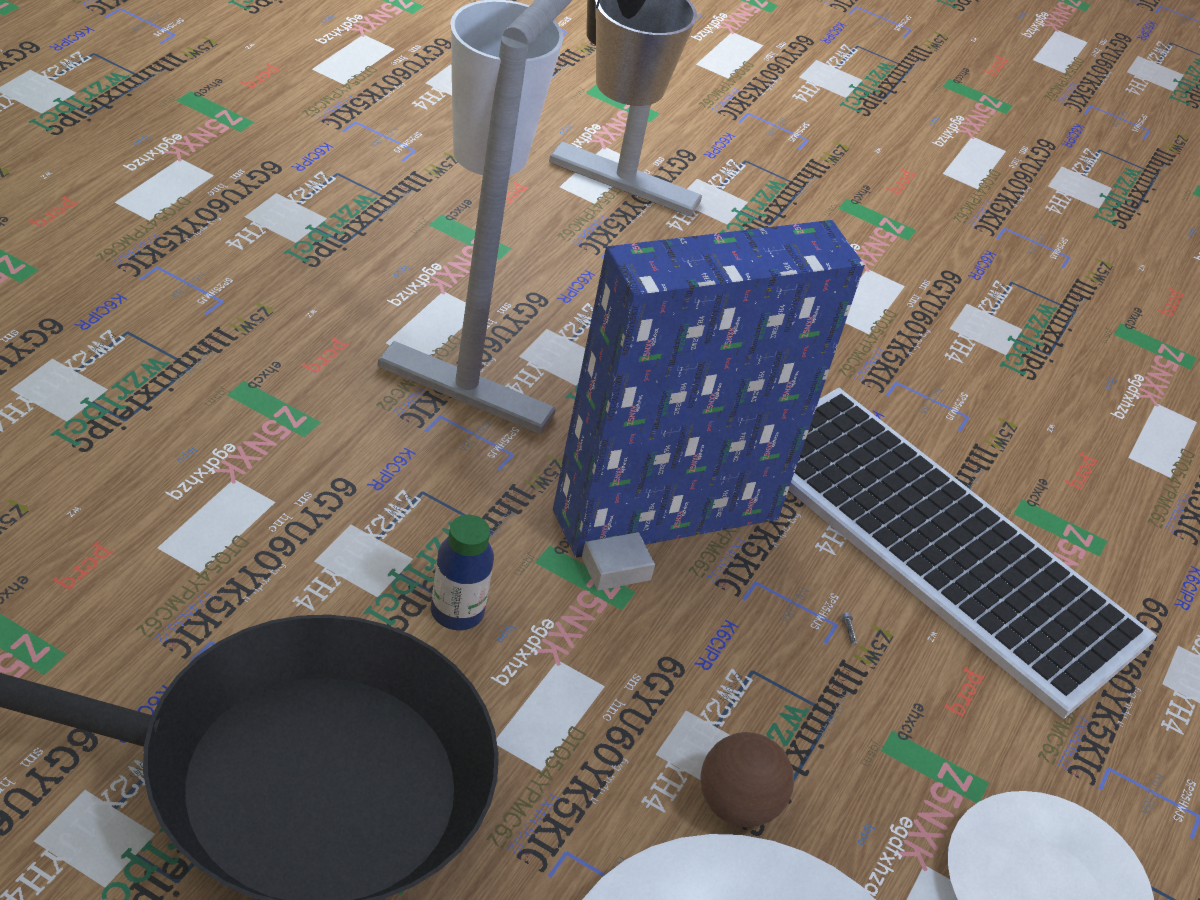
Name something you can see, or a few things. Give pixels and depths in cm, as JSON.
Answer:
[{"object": "bolt", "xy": [847, 621], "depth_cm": 137.9}, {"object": "pan", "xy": [306, 757], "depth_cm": 121.1}]

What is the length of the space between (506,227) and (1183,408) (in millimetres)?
681

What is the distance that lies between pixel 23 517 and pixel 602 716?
476 millimetres

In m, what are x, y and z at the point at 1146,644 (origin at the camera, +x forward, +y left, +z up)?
(1.406, -0.450, -0.160)

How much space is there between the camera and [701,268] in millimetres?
1228

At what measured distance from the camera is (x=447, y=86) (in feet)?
6.05

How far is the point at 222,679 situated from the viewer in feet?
4.01

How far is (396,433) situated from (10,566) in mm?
335

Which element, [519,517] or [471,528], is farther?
[519,517]

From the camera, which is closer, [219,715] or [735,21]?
[219,715]

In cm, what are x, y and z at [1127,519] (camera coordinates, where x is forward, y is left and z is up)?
(152.8, -47.1, -6.2)

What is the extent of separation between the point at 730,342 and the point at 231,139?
0.69 m

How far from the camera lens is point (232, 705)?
1232 mm

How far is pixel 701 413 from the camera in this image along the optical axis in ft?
4.32

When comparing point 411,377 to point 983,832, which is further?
point 411,377

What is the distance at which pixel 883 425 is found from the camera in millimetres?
1544

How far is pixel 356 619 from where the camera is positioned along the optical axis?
49.33 inches

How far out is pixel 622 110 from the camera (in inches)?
73.36
